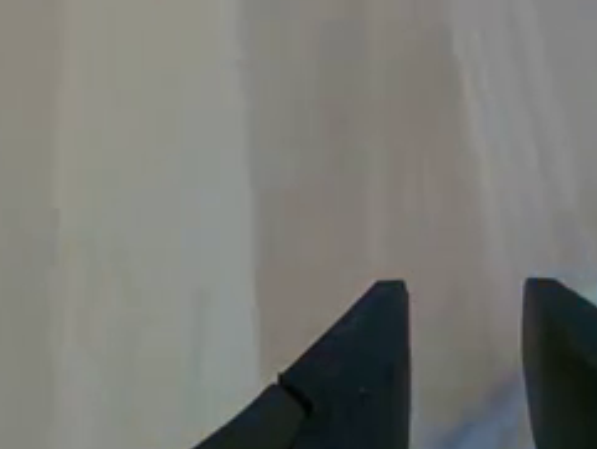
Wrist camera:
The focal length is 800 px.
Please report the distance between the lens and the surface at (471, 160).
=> The surface at (471, 160) sits about 16.1 centimetres away.
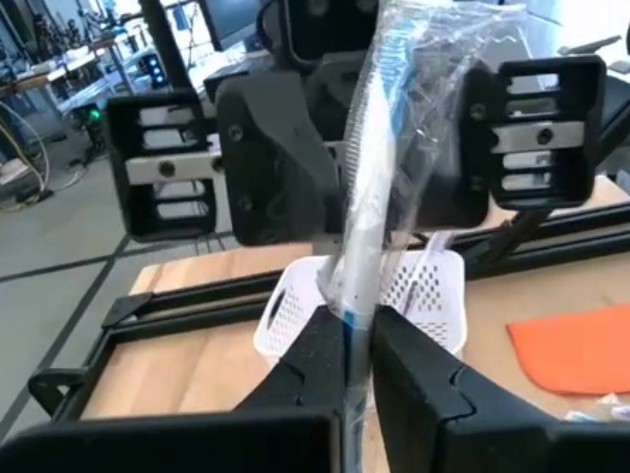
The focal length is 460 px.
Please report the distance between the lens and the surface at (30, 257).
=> The surface at (30, 257) sits about 296.5 centimetres away.
